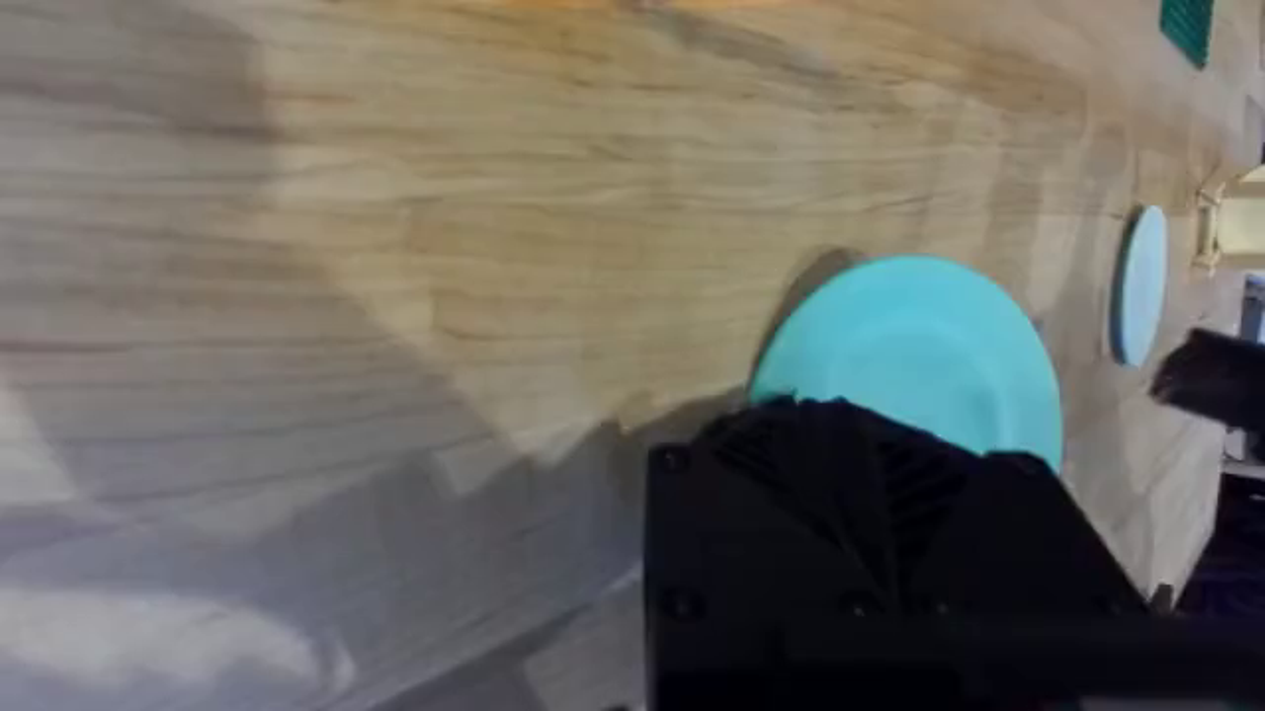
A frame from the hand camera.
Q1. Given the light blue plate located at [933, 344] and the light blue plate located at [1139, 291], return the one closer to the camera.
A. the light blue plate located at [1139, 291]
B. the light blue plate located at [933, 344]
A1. B

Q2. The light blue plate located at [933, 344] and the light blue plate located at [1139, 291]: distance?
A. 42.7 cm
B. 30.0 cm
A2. A

